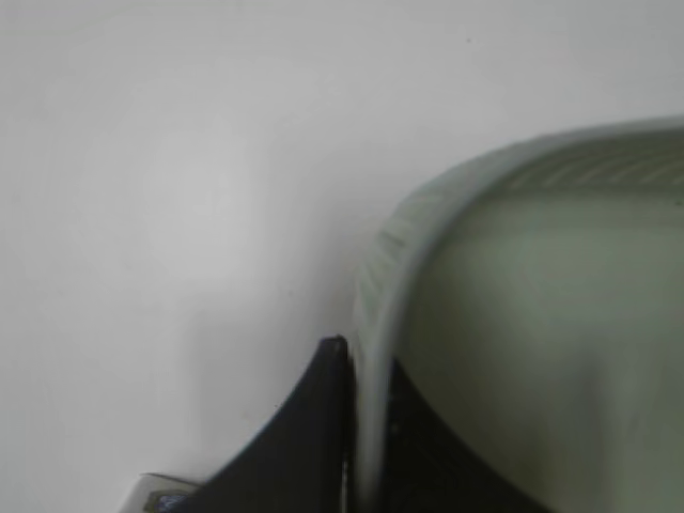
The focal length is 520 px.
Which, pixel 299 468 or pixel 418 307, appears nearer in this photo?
pixel 299 468

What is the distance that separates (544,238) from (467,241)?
2.7cm

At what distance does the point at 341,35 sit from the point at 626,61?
127mm

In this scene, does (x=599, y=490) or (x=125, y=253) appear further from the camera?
(x=125, y=253)

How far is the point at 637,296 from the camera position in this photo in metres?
0.185

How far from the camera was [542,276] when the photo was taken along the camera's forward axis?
0.176 metres

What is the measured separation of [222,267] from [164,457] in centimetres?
8.1

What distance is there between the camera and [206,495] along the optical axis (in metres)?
0.064

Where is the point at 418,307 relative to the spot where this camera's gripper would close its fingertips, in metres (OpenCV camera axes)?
(0.021, -0.011, 0.048)

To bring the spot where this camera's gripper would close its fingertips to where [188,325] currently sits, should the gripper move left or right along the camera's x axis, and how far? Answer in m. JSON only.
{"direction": "left", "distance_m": 0.067}

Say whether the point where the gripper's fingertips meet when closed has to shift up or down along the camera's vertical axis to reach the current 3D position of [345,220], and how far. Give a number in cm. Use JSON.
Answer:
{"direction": "up", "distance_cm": 4.1}

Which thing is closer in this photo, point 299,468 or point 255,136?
point 299,468

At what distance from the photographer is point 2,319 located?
21.0cm

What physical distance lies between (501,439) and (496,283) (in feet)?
0.168

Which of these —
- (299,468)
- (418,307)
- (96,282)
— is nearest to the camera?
(299,468)

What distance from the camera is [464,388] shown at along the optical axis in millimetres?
170

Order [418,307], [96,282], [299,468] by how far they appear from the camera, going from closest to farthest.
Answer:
[299,468] → [418,307] → [96,282]

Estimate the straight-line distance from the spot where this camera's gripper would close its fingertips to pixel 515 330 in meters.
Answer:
0.076

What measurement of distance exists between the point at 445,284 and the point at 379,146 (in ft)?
0.258

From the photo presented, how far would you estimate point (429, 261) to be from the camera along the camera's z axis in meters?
0.171

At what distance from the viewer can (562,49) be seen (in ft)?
0.759

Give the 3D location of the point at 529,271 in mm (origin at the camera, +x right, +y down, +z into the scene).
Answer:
(61, 10, 175)

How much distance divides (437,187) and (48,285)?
0.533 feet

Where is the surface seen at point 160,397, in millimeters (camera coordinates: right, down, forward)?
(-76, 64, 216)

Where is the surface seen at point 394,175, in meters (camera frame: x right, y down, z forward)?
(0.021, -0.028, 0.224)

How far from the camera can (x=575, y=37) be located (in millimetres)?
232

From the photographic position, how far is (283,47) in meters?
0.219
